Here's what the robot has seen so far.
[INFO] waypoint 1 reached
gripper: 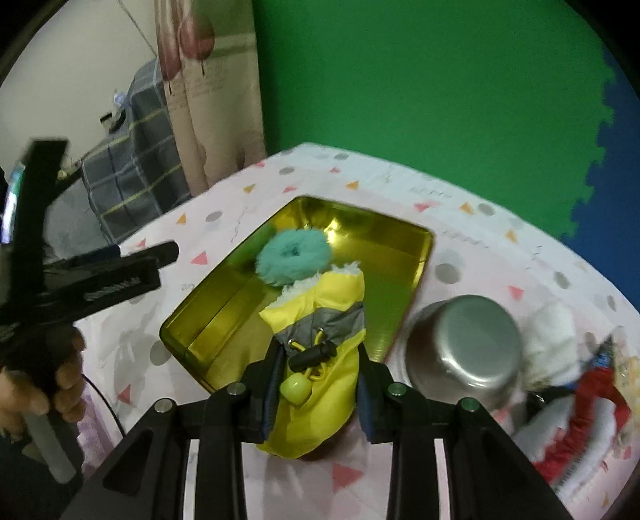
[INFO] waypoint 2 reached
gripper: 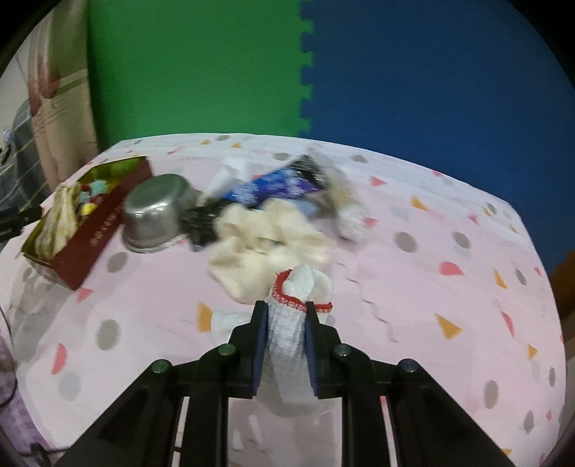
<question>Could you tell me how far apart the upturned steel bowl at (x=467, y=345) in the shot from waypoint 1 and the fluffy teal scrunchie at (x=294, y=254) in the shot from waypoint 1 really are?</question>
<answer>193 mm</answer>
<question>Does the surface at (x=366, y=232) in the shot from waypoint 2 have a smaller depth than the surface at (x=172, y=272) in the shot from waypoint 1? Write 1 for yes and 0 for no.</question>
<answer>1</answer>
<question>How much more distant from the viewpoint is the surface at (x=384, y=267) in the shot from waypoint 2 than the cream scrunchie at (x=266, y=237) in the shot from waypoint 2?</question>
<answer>33 mm</answer>
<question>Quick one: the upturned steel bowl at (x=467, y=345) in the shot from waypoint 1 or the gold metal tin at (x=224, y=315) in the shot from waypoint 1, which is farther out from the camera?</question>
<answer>The gold metal tin</answer>
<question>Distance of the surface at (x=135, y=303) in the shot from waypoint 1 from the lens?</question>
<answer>271 mm</answer>
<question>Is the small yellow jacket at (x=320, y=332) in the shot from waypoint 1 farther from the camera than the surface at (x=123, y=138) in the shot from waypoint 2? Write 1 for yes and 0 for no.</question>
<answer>0</answer>
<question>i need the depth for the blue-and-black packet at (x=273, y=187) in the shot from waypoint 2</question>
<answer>212 mm</answer>
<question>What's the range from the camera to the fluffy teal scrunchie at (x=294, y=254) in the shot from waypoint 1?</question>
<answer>267 mm</answer>
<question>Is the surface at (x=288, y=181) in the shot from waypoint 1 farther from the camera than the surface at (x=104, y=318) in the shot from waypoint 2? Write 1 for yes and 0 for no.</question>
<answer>1</answer>
